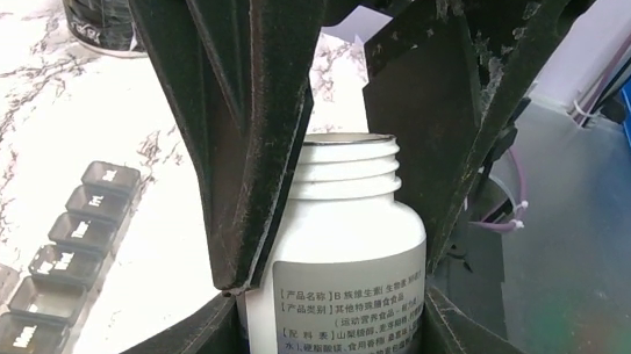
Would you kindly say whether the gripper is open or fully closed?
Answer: Partly open
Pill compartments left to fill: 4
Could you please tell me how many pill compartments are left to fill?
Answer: There are 4 pill compartments left to fill.
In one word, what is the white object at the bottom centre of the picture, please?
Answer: Bottle
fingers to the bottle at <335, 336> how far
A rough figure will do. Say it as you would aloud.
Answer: Five centimetres.
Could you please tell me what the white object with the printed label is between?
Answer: The black gripper fingers
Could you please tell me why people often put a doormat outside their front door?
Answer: People use a doormat so that dirt can be wiped off shoes before going inside.
